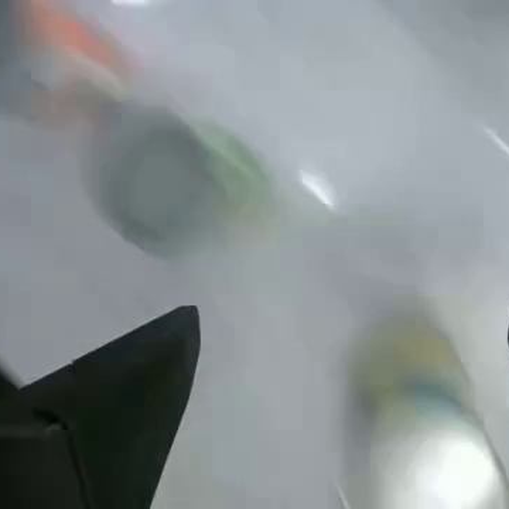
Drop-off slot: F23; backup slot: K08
What's the approach distance from the fingertips to the point located at (417, 410)? Use cm. Format: JSON

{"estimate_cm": 13.7}

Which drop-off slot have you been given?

The drop-off slot is F23.

Is the point located at (417, 410) right of the gripper or left of it? Format: JSON

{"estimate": "right"}

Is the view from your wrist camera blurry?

Yes, most of the view is badly blurred.

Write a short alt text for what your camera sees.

A blurry view of a pale, shiny surface with several indistinct objects on it and a dark gripper tip at the lower left.

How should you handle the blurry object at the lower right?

Get a clearer view, then grip gently.

